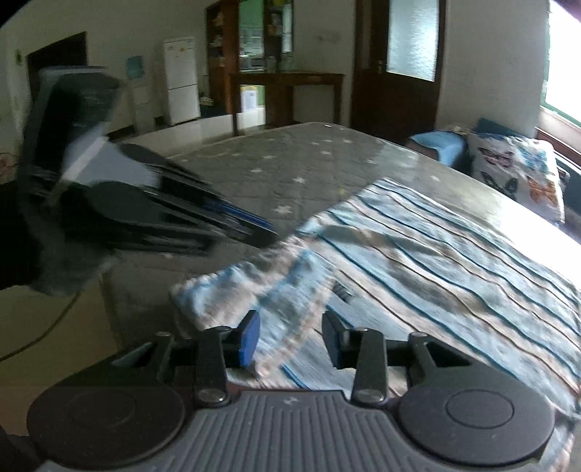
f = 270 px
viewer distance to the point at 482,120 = 134.7 centimeters
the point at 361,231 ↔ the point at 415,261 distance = 7.4 centimeters
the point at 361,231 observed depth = 31.2 centimeters
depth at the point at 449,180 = 47.9 centimeters
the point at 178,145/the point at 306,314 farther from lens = The point at 178,145
